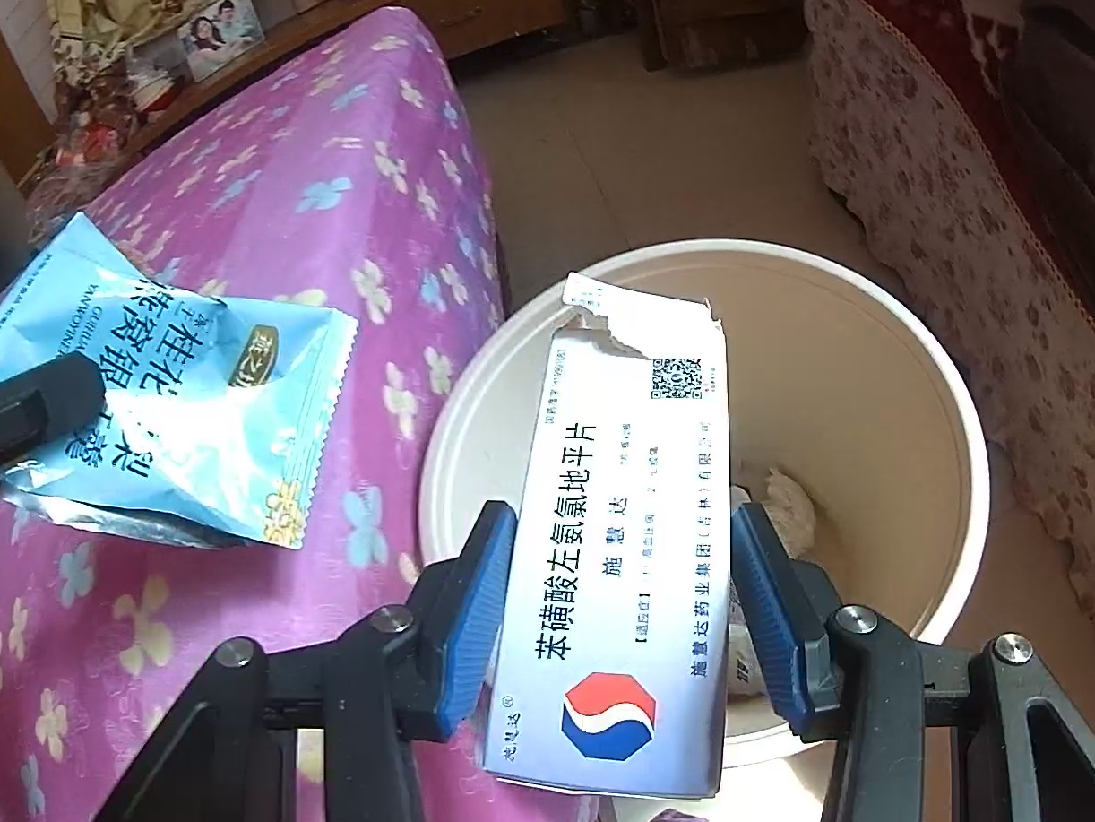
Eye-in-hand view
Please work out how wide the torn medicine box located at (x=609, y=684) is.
I'd put it at 43mm.
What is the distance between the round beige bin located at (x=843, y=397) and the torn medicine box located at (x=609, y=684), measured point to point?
267mm
